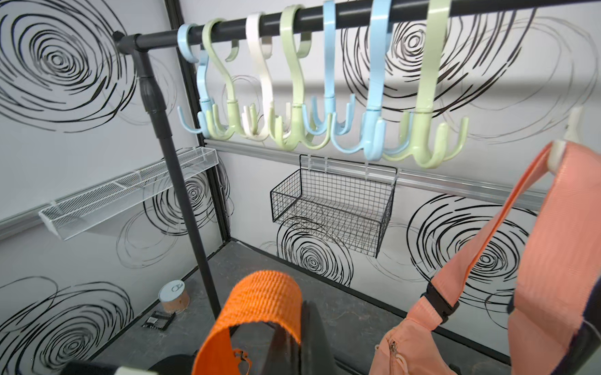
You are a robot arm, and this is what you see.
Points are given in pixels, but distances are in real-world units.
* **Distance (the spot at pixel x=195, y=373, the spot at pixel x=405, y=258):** 0.68 metres
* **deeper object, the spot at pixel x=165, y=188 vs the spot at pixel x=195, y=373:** The spot at pixel x=165, y=188
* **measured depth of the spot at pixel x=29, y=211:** 0.50 metres
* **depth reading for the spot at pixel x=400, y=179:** 0.54 metres
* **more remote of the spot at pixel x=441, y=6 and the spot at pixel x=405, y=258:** The spot at pixel x=405, y=258
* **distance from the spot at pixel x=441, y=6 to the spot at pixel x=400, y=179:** 0.42 metres
